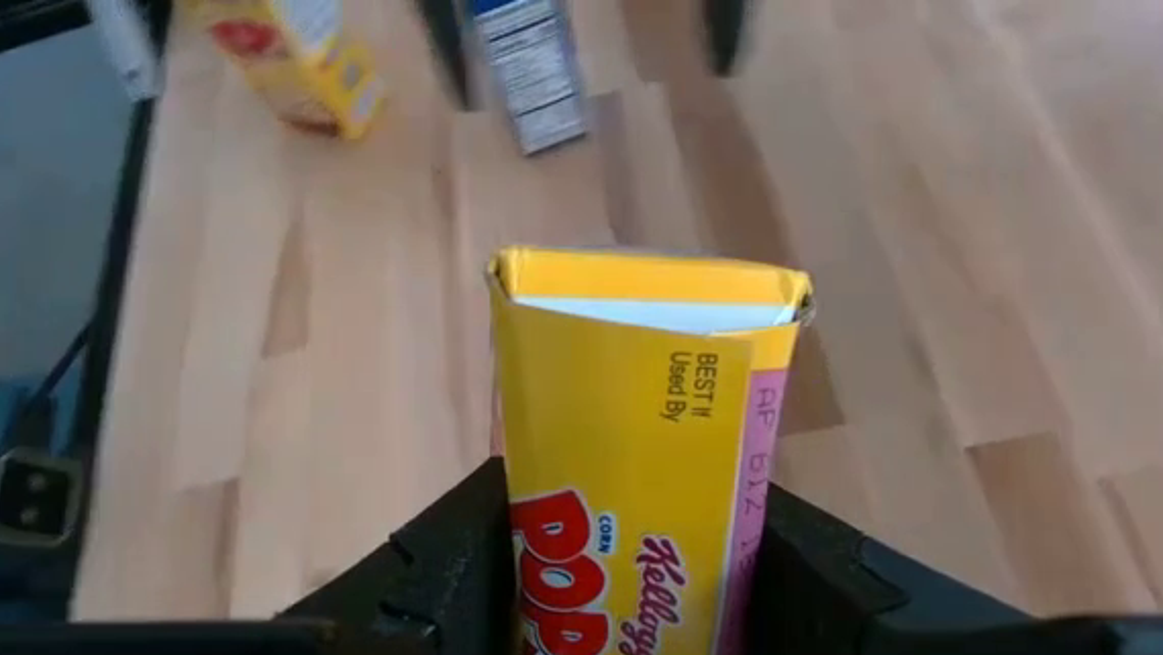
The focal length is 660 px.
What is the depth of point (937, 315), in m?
0.31
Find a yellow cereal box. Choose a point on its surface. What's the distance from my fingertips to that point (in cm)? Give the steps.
Where the fingertips would meet: pixel (615, 480), depth: about 10.9 cm
Yellow cereal box: pixel (645, 339), depth: about 7.0 cm
Ahead = object depth - fingertip depth = 7.0 - 10.9 = -3.9 cm
Right of the fingertips: about -0.1 cm
Down from the fingertips: about -2.1 cm
Straight-line distance = sqrt(ahead^2 + right^2 + down^2) = sqrt((-3.9)^2 + (-0.1)^2 + (-2.1)^2) = 4.4 cm
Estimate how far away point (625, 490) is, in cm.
7.3
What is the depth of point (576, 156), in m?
0.39
